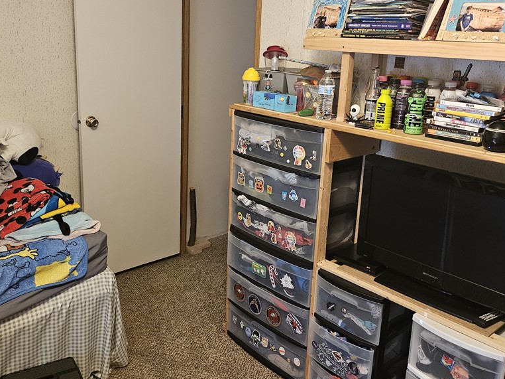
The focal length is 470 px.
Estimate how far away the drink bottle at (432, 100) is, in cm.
194.3
